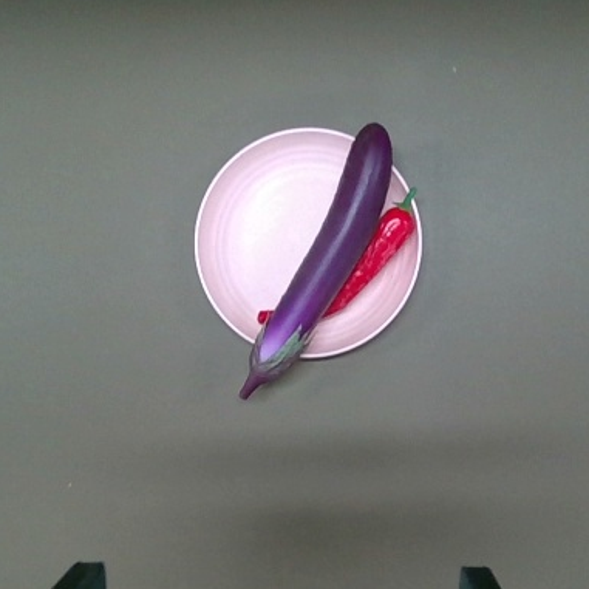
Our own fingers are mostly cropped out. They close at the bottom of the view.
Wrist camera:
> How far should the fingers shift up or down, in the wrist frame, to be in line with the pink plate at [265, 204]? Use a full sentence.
To line the gripper up with the pink plate in its own frame, it must move 159 mm up.
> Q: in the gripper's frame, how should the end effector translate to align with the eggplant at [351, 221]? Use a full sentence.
Before approaching the eggplant, the arm must first move 32 mm right and 138 mm up.
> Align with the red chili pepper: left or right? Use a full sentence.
In the photo, the red chili pepper is found to the right of the gripper.
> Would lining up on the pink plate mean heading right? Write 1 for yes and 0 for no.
0
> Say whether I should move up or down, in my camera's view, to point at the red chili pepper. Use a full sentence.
In the camera picture, the jaws need to travel toward the red chili pepper by going up.
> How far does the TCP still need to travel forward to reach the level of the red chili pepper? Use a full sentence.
The axial distance from the jaws to the red chili pepper is 359 mm.
